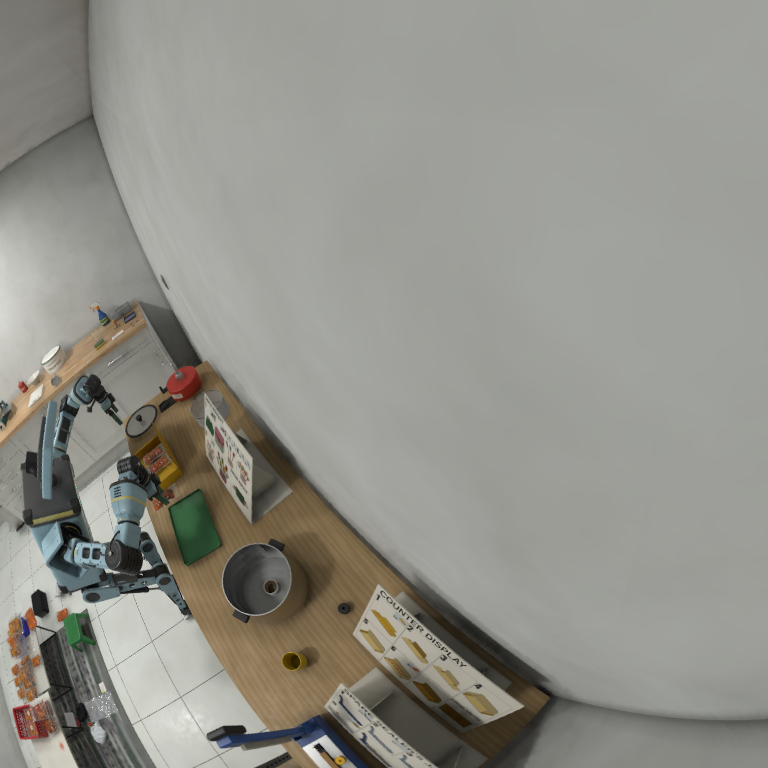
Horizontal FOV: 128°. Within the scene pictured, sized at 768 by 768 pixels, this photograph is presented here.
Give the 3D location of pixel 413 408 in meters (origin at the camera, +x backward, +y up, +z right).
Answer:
(-0.244, -0.017, 0.021)

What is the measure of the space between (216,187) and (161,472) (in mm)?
1388

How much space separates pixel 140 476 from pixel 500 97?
4.112 ft

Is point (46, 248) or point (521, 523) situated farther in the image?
point (46, 248)

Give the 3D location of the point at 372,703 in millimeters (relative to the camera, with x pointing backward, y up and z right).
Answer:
(-631, -841, -30)

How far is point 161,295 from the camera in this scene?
2.599 m

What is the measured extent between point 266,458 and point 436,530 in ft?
3.370

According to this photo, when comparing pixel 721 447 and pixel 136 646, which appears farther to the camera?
pixel 136 646

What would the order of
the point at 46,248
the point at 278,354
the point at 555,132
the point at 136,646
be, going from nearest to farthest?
the point at 555,132 < the point at 278,354 < the point at 136,646 < the point at 46,248

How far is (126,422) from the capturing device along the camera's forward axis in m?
1.515

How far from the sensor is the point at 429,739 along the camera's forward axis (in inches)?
21.17

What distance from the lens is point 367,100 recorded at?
0.361 feet

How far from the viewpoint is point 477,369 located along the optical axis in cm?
16.7

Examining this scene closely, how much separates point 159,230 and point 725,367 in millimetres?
1163

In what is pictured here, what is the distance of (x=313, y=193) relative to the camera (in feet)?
0.587

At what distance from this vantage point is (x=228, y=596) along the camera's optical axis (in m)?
0.778

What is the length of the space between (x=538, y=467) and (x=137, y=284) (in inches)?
128.87

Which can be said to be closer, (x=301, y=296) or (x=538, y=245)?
(x=538, y=245)

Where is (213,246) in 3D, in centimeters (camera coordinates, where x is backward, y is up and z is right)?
(-41.2, 19.1, -23.6)

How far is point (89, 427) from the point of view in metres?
2.057

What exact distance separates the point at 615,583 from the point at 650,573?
0.127 ft

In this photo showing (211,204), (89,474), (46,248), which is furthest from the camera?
(89,474)

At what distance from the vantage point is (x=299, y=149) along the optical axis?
16.1 cm
